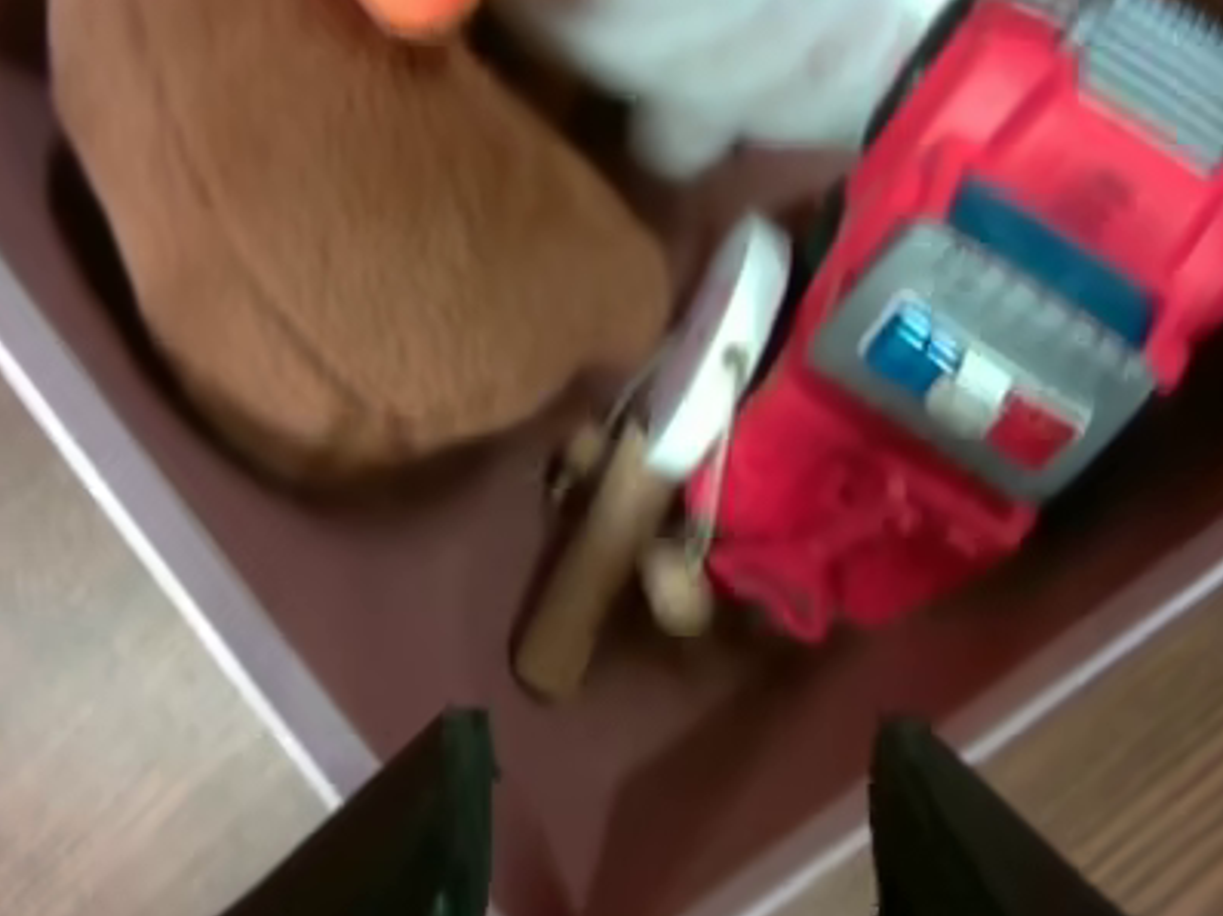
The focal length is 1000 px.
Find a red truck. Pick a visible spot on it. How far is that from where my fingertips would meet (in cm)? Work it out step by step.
Where the fingertips would meet: pixel (677, 758), depth ≈ 9.5 cm
Red truck: pixel (1024, 311), depth ≈ 12.6 cm
Ahead = object depth - fingertip depth = 12.6 - 9.5 = 3.1 cm
Right of the fingertips ≈ 4.4 cm
Down from the fingertips ≈ -4.5 cm
Straight-line distance = √(ahead² + right² + down²) = √(3.1² + 4.4² + (-4.5)²) = 7.0 cm
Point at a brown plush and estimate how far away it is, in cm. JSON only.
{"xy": [318, 250], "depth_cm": 13.3}
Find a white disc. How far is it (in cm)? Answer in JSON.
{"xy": [717, 358], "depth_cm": 16.4}
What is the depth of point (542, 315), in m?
0.155
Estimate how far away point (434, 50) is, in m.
0.140
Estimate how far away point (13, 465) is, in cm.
22.2
